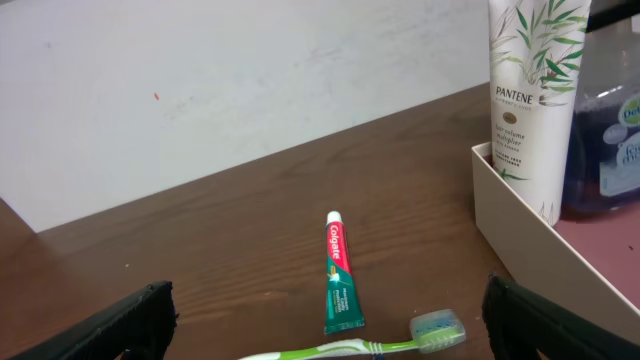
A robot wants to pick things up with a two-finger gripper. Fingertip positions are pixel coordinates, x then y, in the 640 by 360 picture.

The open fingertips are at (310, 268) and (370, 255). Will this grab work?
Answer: Yes

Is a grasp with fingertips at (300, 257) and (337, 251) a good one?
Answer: No

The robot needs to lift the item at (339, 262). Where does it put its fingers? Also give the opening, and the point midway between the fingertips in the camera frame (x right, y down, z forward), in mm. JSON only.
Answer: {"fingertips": [[320, 270], [360, 262]], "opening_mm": 42, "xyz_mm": [18, 86, 328]}

